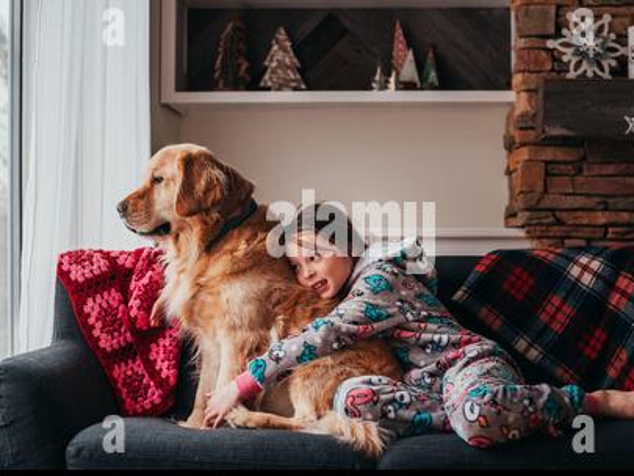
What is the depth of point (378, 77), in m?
3.621
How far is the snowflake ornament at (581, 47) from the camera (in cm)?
348.0
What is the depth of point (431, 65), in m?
3.621
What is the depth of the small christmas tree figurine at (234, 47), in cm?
363.3
